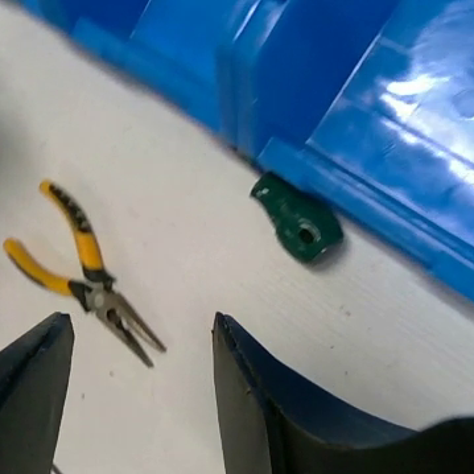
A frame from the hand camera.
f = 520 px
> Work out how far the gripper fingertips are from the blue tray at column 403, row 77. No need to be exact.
23 centimeters
